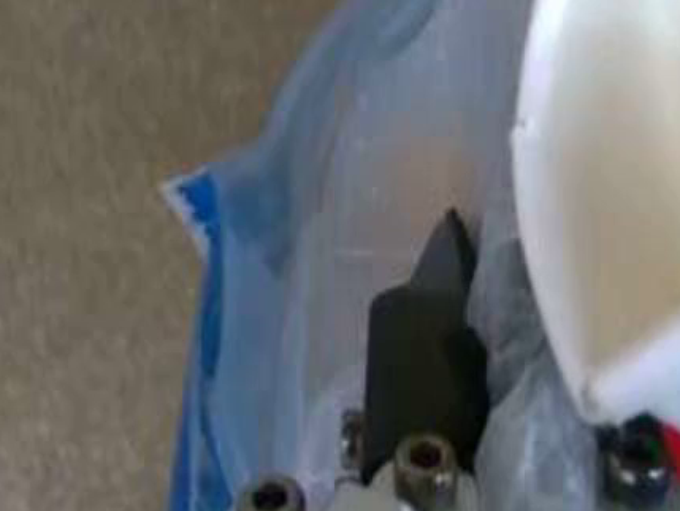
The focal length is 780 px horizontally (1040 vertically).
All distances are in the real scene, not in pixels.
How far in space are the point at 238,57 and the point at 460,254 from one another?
40.3 cm

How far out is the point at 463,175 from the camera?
0.486 ft

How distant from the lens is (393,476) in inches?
4.01

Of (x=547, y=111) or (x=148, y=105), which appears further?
(x=148, y=105)

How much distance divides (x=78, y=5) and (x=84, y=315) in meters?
0.153

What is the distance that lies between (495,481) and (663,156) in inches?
1.87

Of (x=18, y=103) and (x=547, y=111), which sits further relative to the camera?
(x=18, y=103)

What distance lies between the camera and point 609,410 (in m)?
0.095

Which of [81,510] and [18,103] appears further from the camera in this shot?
[18,103]

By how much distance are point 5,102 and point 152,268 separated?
0.377 feet

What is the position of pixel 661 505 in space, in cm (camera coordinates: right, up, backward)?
(4.2, -2.4, -9.7)

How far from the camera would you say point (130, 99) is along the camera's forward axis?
48.9cm

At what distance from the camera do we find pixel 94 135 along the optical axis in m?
0.478

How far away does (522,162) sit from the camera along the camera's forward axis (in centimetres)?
11.8

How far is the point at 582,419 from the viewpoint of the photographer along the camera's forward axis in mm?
103

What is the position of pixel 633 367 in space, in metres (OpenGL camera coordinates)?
(0.035, -0.010, -0.090)

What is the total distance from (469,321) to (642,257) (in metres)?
0.028

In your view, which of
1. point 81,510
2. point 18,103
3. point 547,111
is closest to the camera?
point 547,111

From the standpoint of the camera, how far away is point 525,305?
0.384 ft

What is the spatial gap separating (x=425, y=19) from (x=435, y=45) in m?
0.011

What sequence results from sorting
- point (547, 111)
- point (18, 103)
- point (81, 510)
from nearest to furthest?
point (547, 111), point (81, 510), point (18, 103)

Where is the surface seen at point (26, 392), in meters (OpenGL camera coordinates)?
(-0.167, -0.055, -0.429)

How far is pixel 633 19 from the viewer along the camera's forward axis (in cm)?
12.3
